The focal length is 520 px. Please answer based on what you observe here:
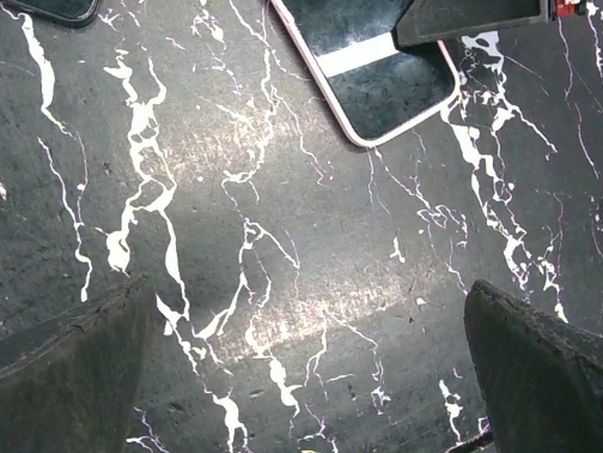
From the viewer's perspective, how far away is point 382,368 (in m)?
0.312

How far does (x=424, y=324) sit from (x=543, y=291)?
0.296 ft

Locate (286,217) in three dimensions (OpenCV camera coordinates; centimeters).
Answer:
(-0.8, -0.5, 29.8)

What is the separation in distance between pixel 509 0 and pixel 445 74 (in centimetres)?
6.3

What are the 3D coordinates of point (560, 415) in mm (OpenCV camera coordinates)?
(46, 34, 90)

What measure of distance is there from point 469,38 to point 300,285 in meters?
0.191

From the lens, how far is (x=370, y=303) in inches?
12.22

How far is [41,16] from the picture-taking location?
0.265 meters

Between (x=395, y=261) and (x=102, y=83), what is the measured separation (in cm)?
19.3

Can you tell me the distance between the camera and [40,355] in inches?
3.53

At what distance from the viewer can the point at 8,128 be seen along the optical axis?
26.4 cm

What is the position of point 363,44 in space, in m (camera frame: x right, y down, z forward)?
(0.036, -0.105, 0.299)

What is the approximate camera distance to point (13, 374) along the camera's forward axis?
0.267 feet

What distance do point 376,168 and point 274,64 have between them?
8.5 cm

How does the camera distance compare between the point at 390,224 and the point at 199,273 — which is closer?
the point at 199,273

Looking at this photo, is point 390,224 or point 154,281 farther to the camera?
point 390,224

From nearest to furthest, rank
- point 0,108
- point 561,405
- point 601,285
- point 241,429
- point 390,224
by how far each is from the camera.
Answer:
point 561,405 < point 0,108 < point 241,429 < point 390,224 < point 601,285

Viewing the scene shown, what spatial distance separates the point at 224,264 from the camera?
29.0 centimetres

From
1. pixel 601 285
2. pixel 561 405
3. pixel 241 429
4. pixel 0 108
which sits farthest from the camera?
pixel 601 285

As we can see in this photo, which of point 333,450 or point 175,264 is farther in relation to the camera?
point 333,450

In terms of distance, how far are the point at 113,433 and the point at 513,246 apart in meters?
0.285

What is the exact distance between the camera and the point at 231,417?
0.290 m

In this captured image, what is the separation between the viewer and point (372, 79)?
30.0cm
